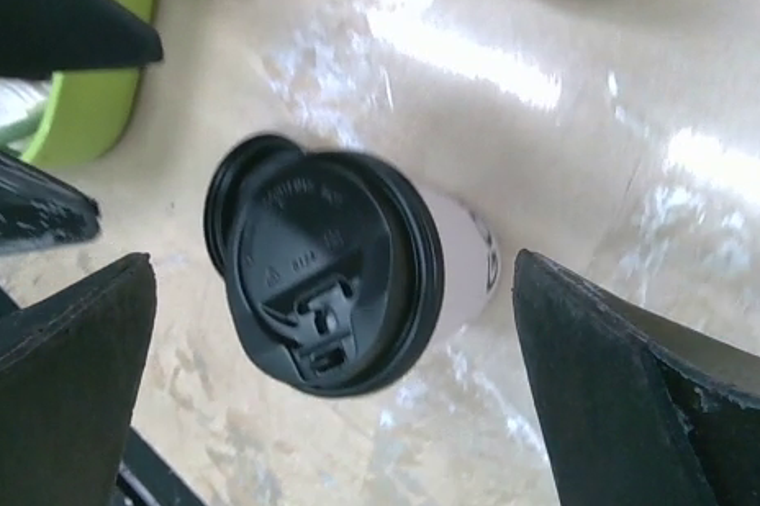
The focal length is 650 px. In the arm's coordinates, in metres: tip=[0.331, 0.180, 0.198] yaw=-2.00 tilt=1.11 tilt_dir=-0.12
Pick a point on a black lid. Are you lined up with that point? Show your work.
Black lid: pixel (333, 248)
Where the gripper would land if lowered vertically: (441, 270)
Error right in the image ≈ -0.038 m
Error up in the image ≈ 0.008 m
Image right, in the arm's axes = (cos(yaw), sin(yaw)) = (cos(-2.00), sin(-2.00)) = (-0.416, -0.909)
Image up, in the arm's axes = (-sin(yaw), cos(yaw)) = (0.909, -0.416)
Move = error right * image right + error up * image up = -0.038 * (-0.416, -0.909) + 0.008 * (0.909, -0.416) = (0.023, 0.031) m
Target = tip + move = (0.331, 0.180) + (0.023, 0.031) = (0.354, 0.211) m
Length of the move = sqrt(0.023^2 + 0.031^2) = 0.039 m
Lined up (within 0.02 m)? 0.039 >= 0.02, so no
